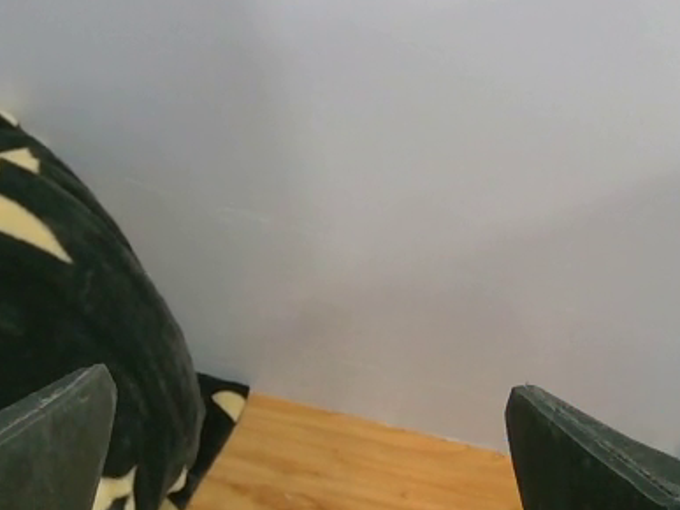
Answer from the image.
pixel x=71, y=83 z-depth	22.8 in
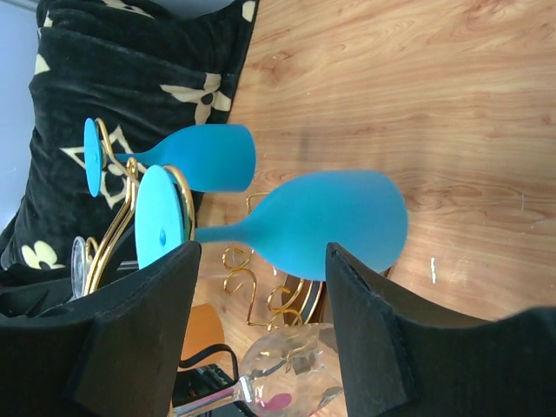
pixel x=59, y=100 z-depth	21.8 in
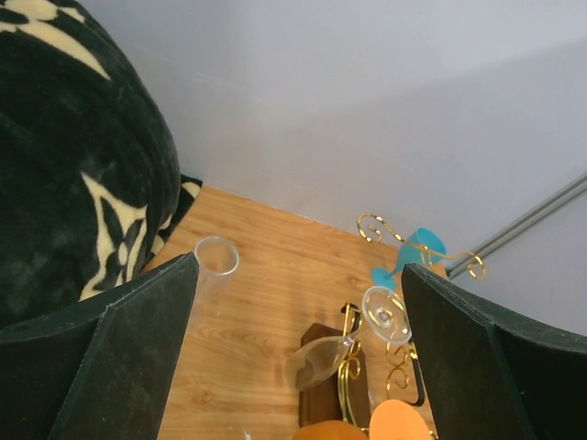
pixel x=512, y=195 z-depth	34.5 in
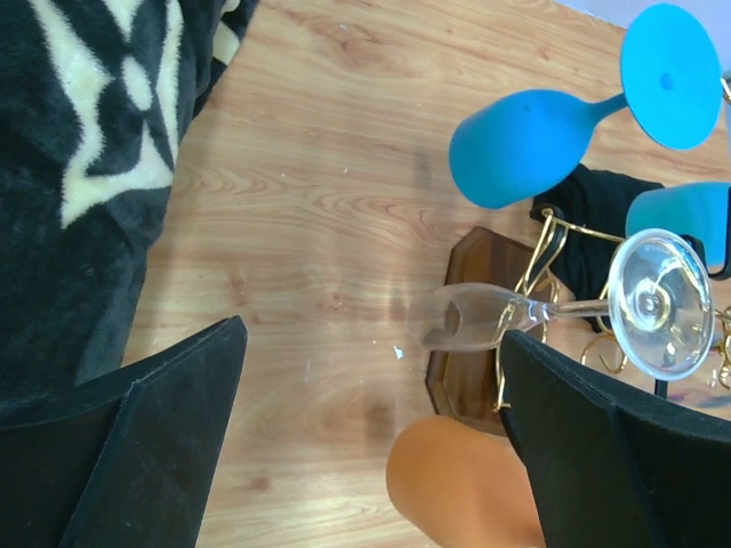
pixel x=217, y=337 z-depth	4.9 in
